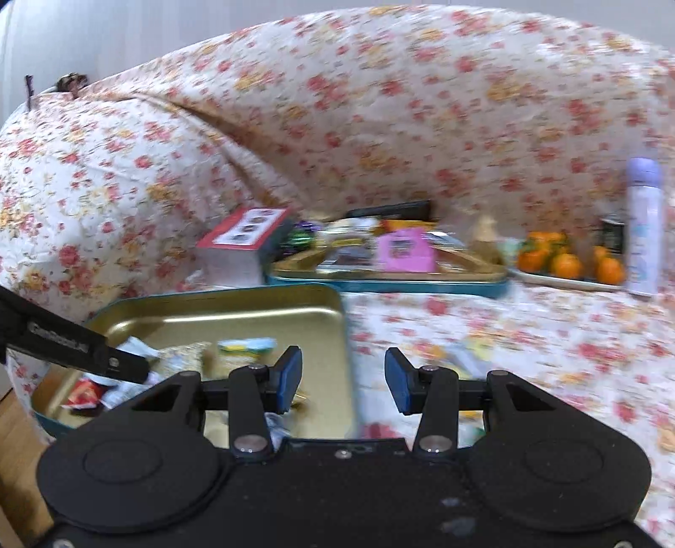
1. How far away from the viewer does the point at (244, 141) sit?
18.8 in.
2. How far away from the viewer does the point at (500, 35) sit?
11.9 in.
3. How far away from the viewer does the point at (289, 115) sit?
16.8 in.
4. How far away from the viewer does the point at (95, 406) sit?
7.9 in.
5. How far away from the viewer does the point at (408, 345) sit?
11.4 in.
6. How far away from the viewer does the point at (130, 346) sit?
10.4 in.
